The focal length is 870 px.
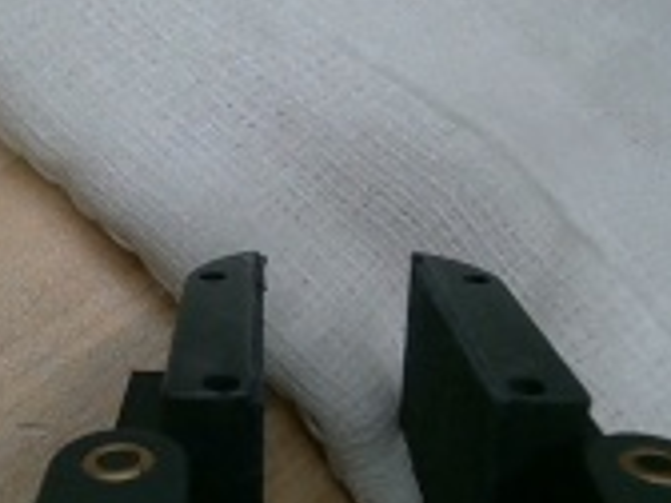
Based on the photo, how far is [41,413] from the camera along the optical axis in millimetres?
106

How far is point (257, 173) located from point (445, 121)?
31 mm

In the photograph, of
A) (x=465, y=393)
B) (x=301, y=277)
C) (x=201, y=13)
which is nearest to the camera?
(x=465, y=393)

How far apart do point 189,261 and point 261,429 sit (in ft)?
0.109

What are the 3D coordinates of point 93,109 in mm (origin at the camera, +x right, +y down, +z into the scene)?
(-30, -18, 107)

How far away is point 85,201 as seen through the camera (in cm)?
10.3

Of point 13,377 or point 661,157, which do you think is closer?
point 13,377

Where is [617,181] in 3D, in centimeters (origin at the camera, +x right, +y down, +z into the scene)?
(4.2, -1.1, 13.7)

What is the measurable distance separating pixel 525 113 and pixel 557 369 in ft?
0.231

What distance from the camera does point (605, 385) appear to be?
11.3 cm

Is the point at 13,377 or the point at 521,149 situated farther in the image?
the point at 521,149

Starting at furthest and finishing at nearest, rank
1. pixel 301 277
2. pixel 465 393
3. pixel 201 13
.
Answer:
pixel 201 13, pixel 301 277, pixel 465 393

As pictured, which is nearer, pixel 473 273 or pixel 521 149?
pixel 473 273

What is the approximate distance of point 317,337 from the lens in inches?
3.95

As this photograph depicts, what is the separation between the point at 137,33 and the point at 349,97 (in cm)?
3.1

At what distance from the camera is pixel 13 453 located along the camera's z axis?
10.2 cm

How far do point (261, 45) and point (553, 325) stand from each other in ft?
0.183

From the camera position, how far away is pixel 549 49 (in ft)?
0.500

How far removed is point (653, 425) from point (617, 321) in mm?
14

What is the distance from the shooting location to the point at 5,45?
0.355ft

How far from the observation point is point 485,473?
7.4cm

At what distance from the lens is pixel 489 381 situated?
7.4cm

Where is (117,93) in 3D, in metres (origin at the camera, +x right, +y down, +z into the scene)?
(-0.028, -0.020, 0.110)
